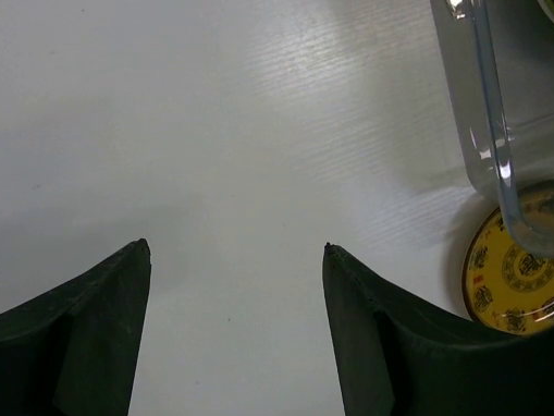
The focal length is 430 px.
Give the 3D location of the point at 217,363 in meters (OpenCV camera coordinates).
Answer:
(-0.051, 0.132, 0.364)

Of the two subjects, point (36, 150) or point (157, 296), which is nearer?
point (36, 150)

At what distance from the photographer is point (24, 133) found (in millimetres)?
291

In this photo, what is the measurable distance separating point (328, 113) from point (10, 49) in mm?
226

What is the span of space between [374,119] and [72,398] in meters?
0.293

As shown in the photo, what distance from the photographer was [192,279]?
0.340 m

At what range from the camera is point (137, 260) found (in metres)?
0.129

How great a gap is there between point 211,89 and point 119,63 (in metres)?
0.066

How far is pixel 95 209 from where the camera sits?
1.025 ft

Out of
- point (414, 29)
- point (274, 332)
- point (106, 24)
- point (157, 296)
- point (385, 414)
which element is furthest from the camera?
point (274, 332)

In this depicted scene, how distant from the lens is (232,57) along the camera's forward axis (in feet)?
0.989

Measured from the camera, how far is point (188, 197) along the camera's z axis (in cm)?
32.2

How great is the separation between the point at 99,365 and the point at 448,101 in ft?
1.050

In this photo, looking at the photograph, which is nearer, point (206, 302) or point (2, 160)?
point (2, 160)

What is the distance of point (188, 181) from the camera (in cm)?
31.9

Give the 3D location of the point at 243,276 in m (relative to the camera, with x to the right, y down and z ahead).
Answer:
(-0.028, 0.055, 0.347)

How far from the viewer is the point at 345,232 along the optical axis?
35.1cm

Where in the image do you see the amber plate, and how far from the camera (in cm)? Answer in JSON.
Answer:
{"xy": [516, 289], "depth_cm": 38.9}
